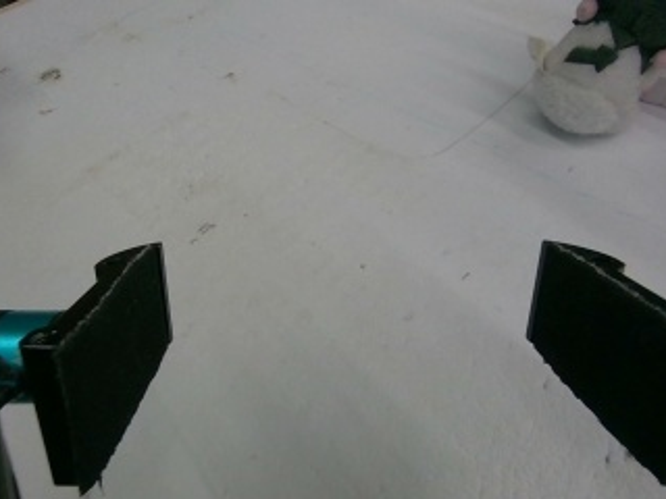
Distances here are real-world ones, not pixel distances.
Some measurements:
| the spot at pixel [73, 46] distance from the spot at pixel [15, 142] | 131 mm |
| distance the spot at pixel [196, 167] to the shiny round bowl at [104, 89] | not in the image |
